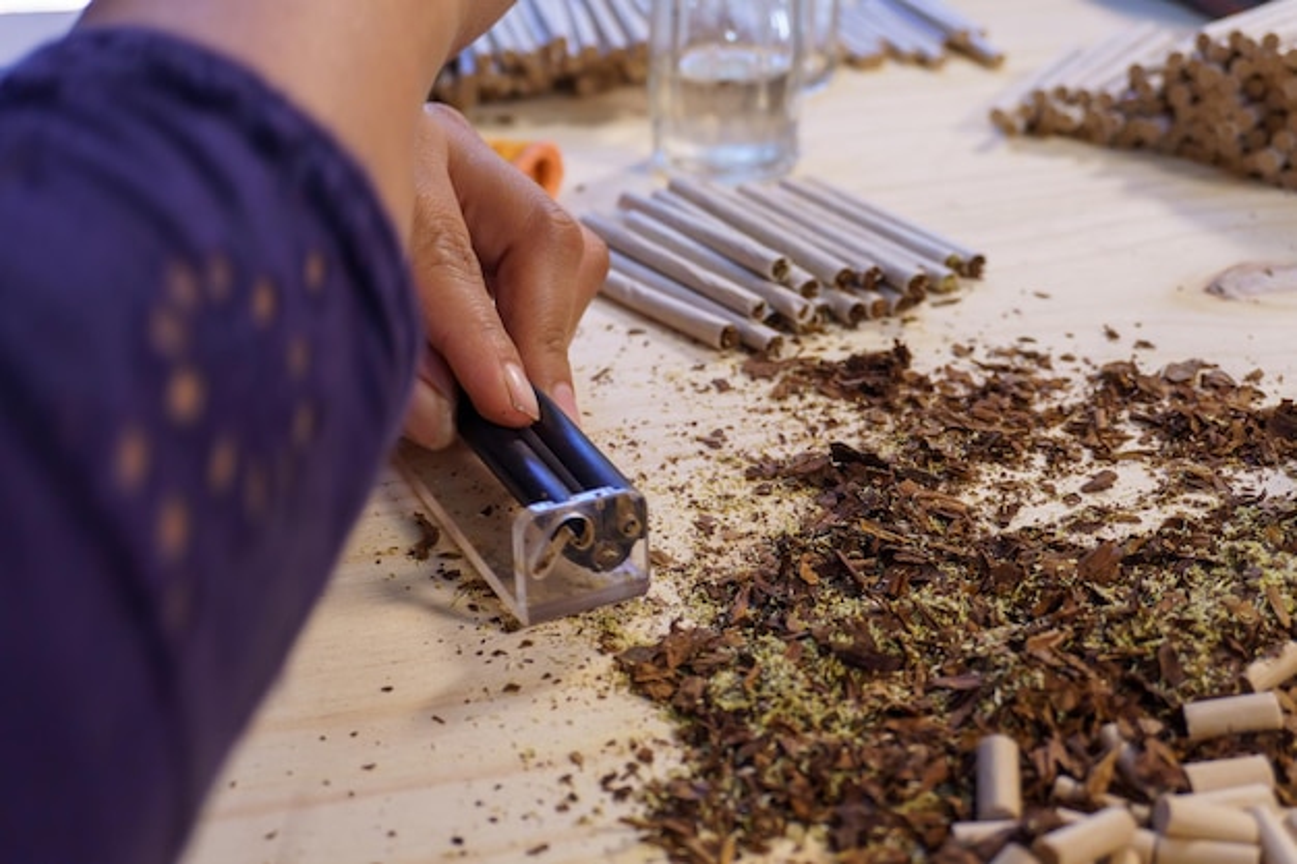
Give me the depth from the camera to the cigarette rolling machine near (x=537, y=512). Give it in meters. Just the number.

0.456

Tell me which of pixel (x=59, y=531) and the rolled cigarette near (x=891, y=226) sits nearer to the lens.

pixel (x=59, y=531)

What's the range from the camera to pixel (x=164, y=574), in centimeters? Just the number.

29.4

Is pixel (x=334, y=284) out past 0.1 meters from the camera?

yes

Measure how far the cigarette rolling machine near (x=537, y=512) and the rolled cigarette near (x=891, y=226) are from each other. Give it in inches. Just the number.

8.1

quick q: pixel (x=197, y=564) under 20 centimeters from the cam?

no

